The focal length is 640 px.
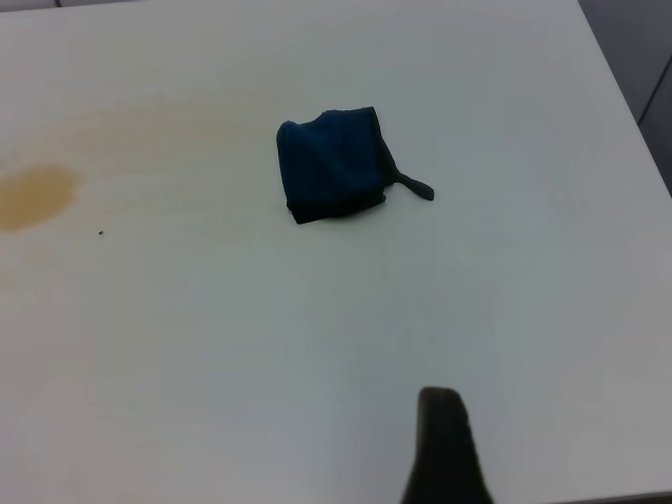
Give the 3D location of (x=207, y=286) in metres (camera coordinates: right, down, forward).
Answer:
(-0.106, 0.025, 0.552)

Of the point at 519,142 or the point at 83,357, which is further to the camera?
the point at 519,142

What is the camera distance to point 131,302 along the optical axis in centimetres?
54.5

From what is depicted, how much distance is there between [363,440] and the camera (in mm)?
474

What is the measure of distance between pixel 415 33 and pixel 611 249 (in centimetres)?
33.3

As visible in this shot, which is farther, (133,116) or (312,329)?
(133,116)

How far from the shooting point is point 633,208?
0.586m

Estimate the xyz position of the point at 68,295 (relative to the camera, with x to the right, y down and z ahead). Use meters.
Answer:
(-0.223, 0.033, 0.550)

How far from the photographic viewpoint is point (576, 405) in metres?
0.485

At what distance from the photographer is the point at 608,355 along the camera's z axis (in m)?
0.507

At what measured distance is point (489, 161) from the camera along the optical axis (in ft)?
2.038

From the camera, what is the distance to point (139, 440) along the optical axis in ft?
1.573

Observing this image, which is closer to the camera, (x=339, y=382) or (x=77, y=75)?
(x=339, y=382)

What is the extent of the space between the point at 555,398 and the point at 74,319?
39.2cm

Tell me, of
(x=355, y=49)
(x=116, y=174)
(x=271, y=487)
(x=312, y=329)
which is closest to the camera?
(x=271, y=487)

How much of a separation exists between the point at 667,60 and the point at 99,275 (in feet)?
2.860

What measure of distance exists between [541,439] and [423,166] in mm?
275

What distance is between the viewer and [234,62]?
70.9 cm

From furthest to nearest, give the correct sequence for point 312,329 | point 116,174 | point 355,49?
point 355,49
point 116,174
point 312,329

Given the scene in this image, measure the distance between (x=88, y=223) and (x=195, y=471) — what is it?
25.8 centimetres

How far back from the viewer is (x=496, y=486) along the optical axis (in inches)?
17.88

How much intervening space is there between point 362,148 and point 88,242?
270 millimetres

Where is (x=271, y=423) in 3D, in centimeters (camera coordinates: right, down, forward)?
(-4.4, 12.6, 48.3)
